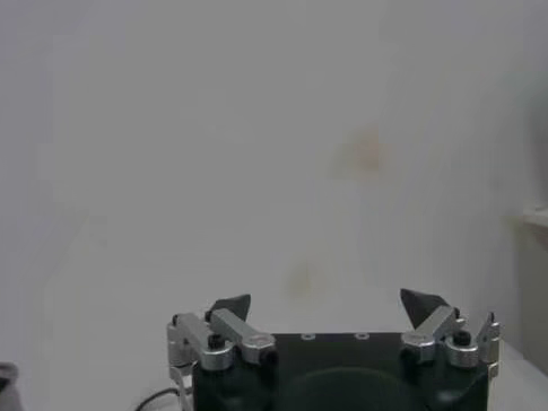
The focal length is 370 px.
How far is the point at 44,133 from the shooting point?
61.0cm

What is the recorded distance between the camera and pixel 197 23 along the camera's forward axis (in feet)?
1.932

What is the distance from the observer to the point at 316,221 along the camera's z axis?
60.2 cm

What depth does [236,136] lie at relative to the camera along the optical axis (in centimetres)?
59.8

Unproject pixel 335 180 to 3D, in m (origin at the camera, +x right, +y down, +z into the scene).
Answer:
(0.099, -0.041, 0.596)

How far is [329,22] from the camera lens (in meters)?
0.581

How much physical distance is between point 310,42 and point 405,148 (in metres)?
0.225

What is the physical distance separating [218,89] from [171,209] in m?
0.203

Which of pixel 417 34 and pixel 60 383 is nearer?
pixel 417 34

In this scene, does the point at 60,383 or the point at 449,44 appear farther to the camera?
the point at 60,383

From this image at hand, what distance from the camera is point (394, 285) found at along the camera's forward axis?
0.604 m

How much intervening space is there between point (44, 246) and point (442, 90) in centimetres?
68.5

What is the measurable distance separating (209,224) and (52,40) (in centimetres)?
36.5

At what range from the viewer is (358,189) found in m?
0.596

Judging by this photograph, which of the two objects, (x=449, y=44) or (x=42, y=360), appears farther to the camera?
(x=42, y=360)

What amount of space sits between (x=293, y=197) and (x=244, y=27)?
0.273m

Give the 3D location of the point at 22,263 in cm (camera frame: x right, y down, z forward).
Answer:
(-40.0, 9.3, 62.7)

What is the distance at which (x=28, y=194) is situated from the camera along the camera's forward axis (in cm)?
61.8

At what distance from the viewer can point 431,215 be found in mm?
594

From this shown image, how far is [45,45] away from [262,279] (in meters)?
0.489

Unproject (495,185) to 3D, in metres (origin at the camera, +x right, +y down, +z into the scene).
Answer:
(0.369, -0.033, 0.587)
